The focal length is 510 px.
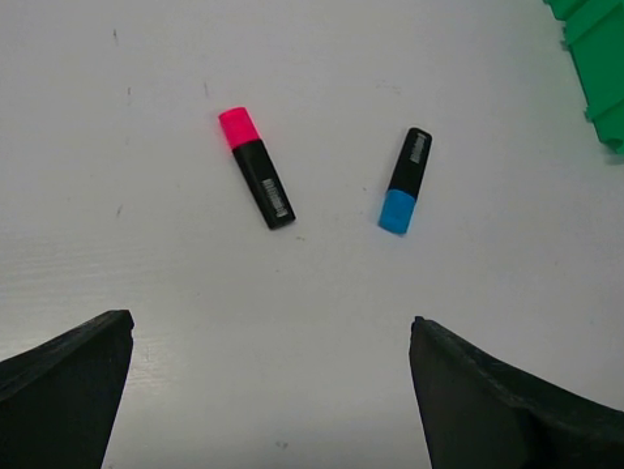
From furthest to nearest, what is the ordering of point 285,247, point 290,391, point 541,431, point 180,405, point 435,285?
point 435,285, point 285,247, point 290,391, point 180,405, point 541,431

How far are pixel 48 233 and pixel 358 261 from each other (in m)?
0.239

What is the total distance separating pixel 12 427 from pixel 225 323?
0.974 feet

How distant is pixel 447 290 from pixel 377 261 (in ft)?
0.217

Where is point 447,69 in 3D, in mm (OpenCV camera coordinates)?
(134, -163, 528)

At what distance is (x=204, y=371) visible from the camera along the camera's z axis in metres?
0.362

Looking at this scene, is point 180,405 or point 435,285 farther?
point 435,285

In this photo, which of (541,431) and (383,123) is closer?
(541,431)

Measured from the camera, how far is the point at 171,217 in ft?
1.292

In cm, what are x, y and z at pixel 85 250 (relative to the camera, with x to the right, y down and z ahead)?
(-16.6, 1.1, 36.7)

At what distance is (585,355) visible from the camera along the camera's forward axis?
0.460 m

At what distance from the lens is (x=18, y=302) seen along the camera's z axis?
341 millimetres

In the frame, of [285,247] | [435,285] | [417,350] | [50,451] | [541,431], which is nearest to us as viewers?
[541,431]

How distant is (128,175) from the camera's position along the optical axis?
1.297 feet

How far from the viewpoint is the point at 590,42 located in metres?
0.559

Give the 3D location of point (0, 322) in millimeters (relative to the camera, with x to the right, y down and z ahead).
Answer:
(-212, 59, 334)

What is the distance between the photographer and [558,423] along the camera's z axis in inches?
2.79

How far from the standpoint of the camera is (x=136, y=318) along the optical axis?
361 millimetres

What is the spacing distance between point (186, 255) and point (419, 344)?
11.06 inches

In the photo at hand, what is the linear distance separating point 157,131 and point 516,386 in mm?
378

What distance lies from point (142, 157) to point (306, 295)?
0.555ft

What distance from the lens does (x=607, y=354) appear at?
1.535 ft

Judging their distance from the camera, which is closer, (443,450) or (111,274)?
(443,450)
